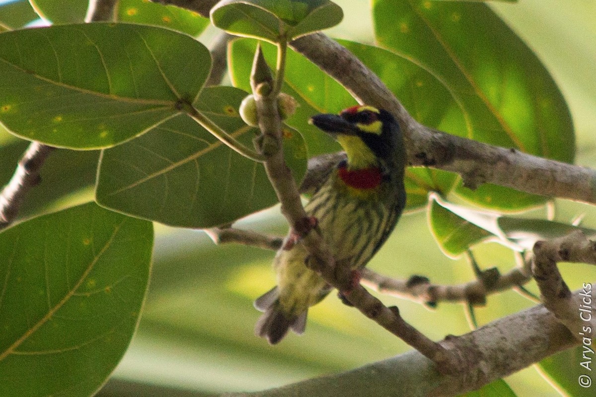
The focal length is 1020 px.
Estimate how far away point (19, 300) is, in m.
0.48
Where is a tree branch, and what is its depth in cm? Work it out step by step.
Location: (394, 284)
Edges: (203, 230), (525, 282)
Size in the image = √((525 - 203)² + (282 - 230)²) = 326 px
True size ≈ 19.7 cm
Depth = focal length × true size / size in the image = 1020 × 19.7 / 326 = 61.6 cm
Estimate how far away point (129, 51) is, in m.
0.42
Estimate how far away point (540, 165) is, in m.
0.56
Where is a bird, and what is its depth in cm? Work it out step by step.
Location: (338, 212)
Edges: (272, 344), (388, 113)
Size in the image = √((388 - 272)² + (344 - 113)²) = 258 px
True size ≈ 16.5 cm
Depth = focal length × true size / size in the image = 1020 × 16.5 / 258 = 65.2 cm
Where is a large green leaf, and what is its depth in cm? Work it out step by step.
Location: (339, 99)
Edges: (232, 49), (455, 176)
Size in the image = √((455 - 232)² + (176 - 49)²) = 257 px
True size ≈ 15.5 cm
Depth = focal length × true size / size in the image = 1020 × 15.5 / 257 = 61.5 cm
